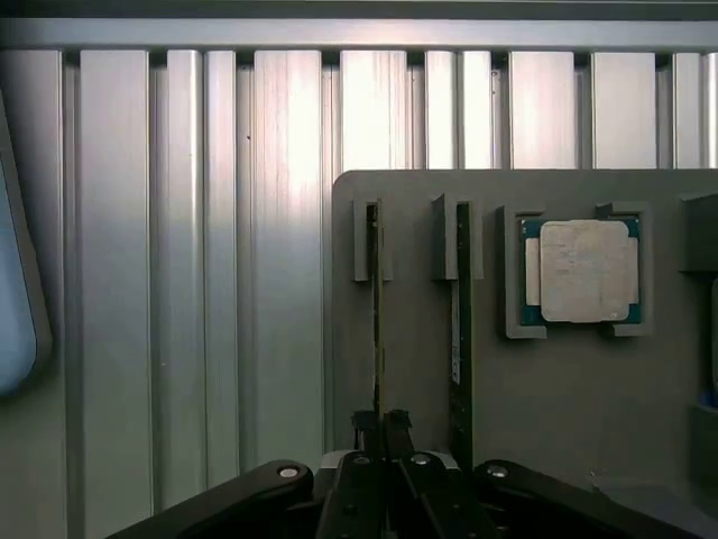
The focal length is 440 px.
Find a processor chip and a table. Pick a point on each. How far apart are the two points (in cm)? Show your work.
Processor chip: pixel (583, 271), depth ~ 18.5 cm
Table: pixel (226, 292), depth ~ 20.3 cm
Gap across the image ~ 15.6 cm
Depth gap = 20.3 - 18.5 = 1.8 cm
Distance = sqrt(gap across the image**2 + depth gap**2) = sqrt(15.6**2 + 1.8**2) = 15.7 cm
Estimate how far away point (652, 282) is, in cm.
18.8
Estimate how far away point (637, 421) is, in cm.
19.9
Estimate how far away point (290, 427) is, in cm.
20.2
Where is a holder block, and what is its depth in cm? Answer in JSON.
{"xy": [561, 405], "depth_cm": 19.8}
